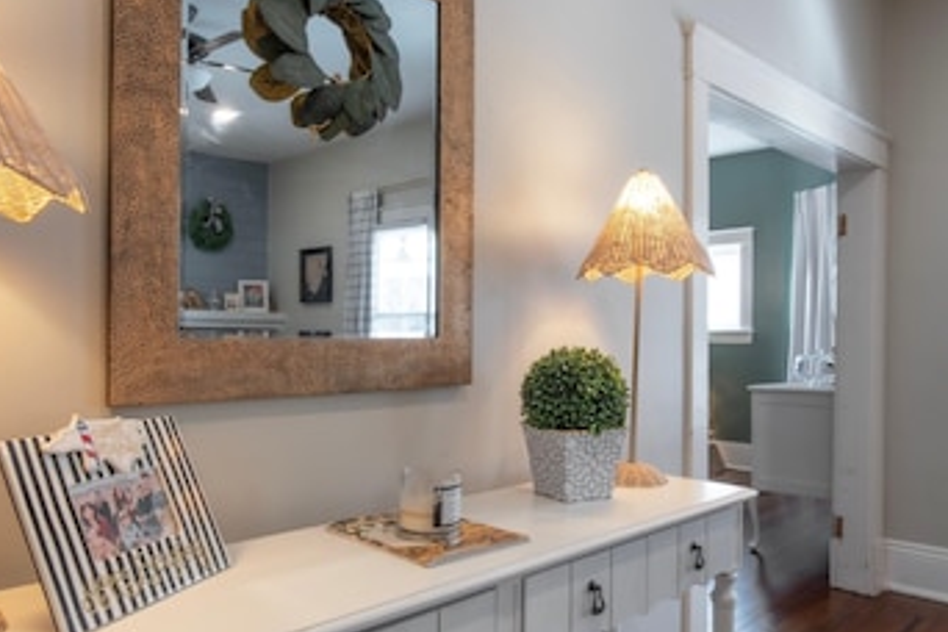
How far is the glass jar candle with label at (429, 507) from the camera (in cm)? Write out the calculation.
Opposite edges: (414, 469), (414, 534)
Real size: about 10.8 cm
Apparent size = 534 - 469 = 65 px
Focal length: about 790 px
Distance = focal length * real size / apparent size = 790 * 10.8 / 65 = 131.3 cm
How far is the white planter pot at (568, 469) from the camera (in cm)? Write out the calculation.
Opposite edges: (527, 458), (622, 458)
Real size: about 19.4 cm
Apparent size = 622 - 527 = 95 px
Distance = focal length * real size / apparent size = 790 * 19.4 / 95 = 161.3 cm
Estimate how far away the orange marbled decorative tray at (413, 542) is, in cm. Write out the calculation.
Opposite edges: (328, 528), (525, 541)
Real size: about 32.3 cm
Apparent size = sqrt((525 - 328)^2 + (541 - 528)^2) = 197 px
Distance = focal length * real size / apparent size = 790 * 32.3 / 197 = 129.5 cm
